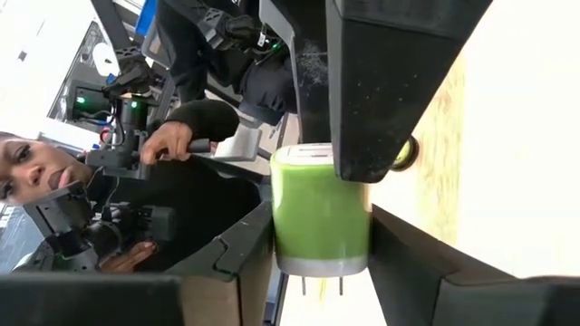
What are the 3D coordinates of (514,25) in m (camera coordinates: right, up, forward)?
(0.215, 0.134, 0.281)

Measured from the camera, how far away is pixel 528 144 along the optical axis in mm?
241

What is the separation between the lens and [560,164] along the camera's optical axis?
220 mm

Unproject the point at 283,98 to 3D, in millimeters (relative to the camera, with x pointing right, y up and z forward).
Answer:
(-31, 298, 1310)

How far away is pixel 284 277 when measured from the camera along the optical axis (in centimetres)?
43.7

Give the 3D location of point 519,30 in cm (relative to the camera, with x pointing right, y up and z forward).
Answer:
(21.6, 12.7, 27.6)

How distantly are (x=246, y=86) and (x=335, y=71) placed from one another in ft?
4.585

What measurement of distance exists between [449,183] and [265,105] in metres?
1.153

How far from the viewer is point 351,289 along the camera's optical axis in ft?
1.100

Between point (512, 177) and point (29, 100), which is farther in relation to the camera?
point (29, 100)

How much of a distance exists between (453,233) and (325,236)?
231 mm

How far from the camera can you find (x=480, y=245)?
0.805ft

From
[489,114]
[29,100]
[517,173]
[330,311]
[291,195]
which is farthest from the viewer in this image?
[29,100]

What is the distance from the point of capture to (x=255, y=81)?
53.22 inches

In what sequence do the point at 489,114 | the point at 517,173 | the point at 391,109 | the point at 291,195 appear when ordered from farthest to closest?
the point at 489,114
the point at 517,173
the point at 291,195
the point at 391,109

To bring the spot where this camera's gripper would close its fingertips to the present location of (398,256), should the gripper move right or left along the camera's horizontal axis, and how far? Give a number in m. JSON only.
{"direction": "right", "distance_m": 0.017}

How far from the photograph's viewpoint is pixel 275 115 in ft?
4.527

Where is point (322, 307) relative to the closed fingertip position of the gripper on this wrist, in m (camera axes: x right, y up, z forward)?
(0.029, -0.156, 0.252)

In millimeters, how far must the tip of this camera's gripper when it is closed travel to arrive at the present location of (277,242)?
24

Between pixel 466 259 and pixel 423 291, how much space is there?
0.039 ft

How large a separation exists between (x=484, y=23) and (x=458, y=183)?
0.576 feet

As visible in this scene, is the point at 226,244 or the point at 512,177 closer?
the point at 226,244

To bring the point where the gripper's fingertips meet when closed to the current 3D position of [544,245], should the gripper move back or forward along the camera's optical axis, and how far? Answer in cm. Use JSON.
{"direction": "forward", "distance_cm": 10.4}

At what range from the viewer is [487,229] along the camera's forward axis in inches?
9.67

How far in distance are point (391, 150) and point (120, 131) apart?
43.2 centimetres

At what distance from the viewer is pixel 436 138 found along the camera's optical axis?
311 mm

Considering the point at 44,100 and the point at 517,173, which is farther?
the point at 44,100
